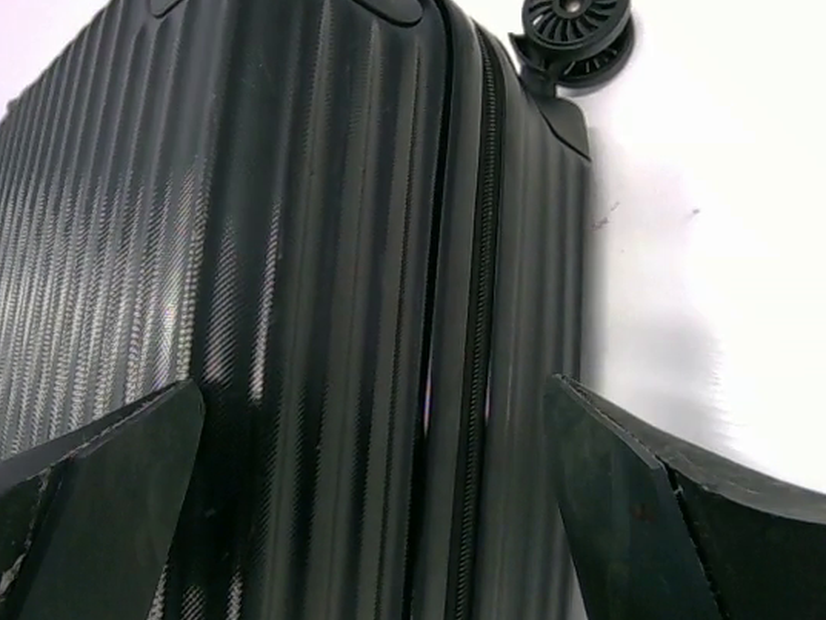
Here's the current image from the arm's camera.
A person stands in front of the camera, facing it. Which of their hands, right or left, is farther from the luggage? left
Mirror this picture across its vertical midline: is the luggage now right or left of centre? right
